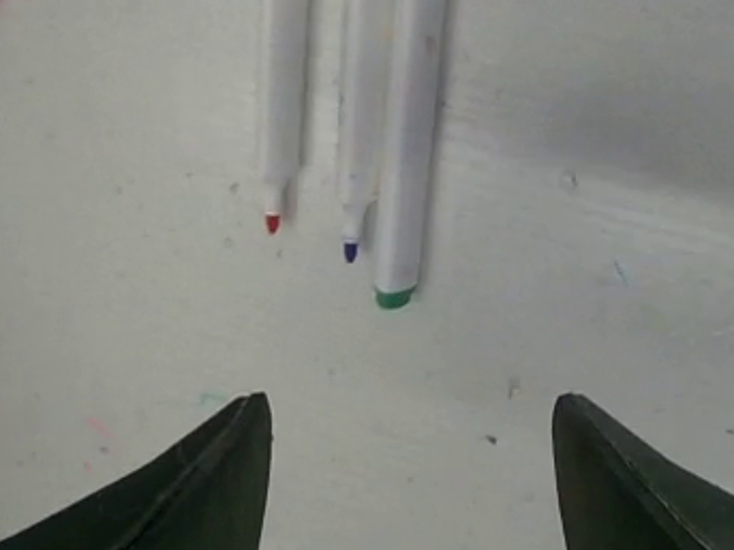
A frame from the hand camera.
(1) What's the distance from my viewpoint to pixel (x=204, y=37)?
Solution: 0.237 m.
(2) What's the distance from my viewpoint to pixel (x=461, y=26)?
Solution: 0.205 m.
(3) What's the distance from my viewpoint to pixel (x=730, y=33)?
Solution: 0.180 m.
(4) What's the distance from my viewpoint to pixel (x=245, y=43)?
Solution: 0.232 m.
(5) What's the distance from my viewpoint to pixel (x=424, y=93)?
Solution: 0.213 m.
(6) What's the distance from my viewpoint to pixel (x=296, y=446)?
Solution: 0.286 m.
